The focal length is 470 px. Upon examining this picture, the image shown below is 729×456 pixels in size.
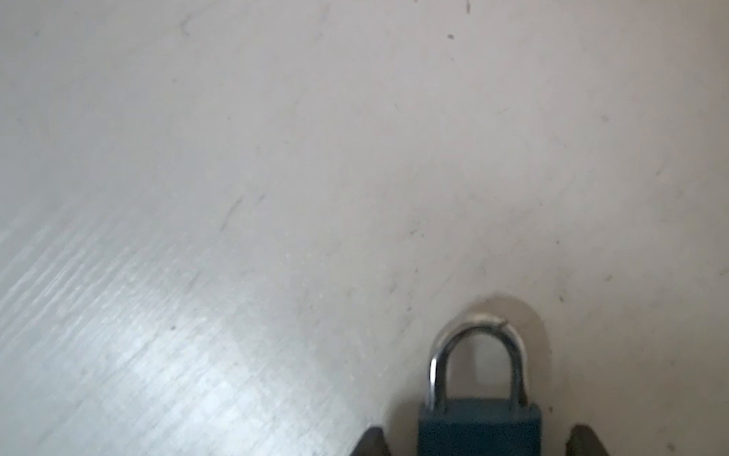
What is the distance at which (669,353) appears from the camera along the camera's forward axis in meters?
0.090

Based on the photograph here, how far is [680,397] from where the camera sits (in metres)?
0.090

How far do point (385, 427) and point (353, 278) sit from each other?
0.030 m

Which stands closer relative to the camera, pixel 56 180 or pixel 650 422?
pixel 650 422

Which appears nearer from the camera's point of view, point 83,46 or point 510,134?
point 510,134

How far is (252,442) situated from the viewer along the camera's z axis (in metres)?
0.112

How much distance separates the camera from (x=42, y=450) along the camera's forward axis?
4.81 inches

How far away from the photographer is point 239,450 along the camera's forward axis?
0.113m

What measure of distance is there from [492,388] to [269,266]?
54 mm

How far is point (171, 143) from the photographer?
0.114m

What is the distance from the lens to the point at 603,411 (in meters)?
0.094

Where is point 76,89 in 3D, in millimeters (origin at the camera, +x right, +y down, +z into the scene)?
(-60, -29, 118)

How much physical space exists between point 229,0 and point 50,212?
0.188ft

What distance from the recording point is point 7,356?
12.3 cm

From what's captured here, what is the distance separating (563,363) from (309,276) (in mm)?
57

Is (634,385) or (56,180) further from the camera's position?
(56,180)

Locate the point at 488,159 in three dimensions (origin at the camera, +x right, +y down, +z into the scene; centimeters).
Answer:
(2.7, -1.4, 9.8)

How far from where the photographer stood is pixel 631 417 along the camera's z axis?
0.093 metres

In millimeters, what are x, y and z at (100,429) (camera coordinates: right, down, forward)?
(-53, 39, 119)

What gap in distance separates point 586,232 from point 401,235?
0.040m

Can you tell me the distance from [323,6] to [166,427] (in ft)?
0.298
